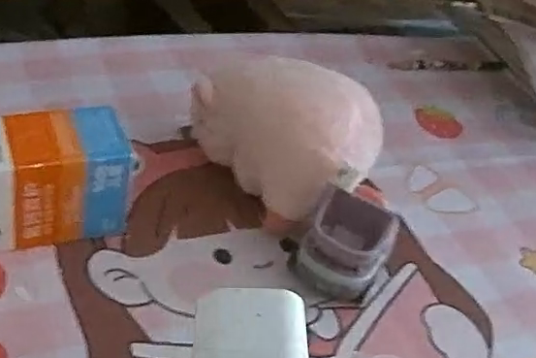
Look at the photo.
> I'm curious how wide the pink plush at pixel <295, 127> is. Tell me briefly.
roughly 7.7 cm
